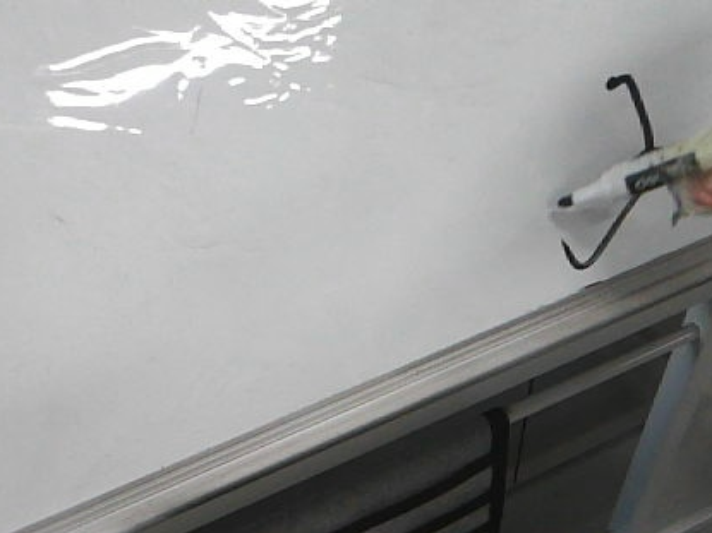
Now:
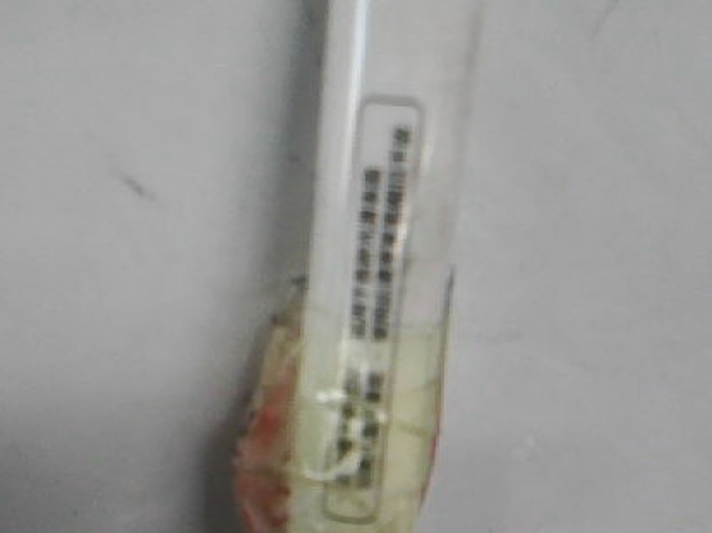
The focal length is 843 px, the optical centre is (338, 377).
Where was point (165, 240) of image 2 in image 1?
[70, 234]
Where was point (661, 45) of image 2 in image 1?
[215, 127]
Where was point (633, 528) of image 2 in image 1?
[314, 318]
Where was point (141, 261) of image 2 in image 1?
[64, 243]
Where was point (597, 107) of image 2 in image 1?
[203, 152]
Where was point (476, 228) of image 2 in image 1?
[179, 204]
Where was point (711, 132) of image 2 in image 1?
[251, 149]
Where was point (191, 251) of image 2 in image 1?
[80, 236]
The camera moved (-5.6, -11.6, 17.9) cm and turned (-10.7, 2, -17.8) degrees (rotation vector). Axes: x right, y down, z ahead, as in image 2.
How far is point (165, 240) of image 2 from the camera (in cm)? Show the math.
Same point in image 1: (70, 234)
Lens distortion: small
Without the rotation = (70, 234) rotated by (10.7, -2, 17.8) degrees = (107, -23)
Disparity in y = -23 - 240 = -263 px
Pixels from centre = -23 - 377 = -400 px
Depth = (focal length · move down - pixels from centre · move ahead) / disparity = (843 · (-11.6) - (-400) · 17.9) / (-263) = (-9778.8 - (-7160)) / (-263) = -2618.8 / (-263) = 10.0 cm
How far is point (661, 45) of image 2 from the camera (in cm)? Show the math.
Same point in image 1: (215, 127)
Lens distortion: small
Without the rotation = (215, 127) rotated by (10.7, -2, 17.8) degrees = (289, -89)
Disparity in x = 289 - 661 = -372 px
Pixels from centre = 289 - 338 = -49 px
Depth = (focal length · move right - pixels from centre · move ahead) / disparity = (843 · (-5.6) - (-49) · 17.9) / (-372) = (-4720.8 - (-877.1)) / (-372) = -3843.7 / (-372) = 10.3 cm
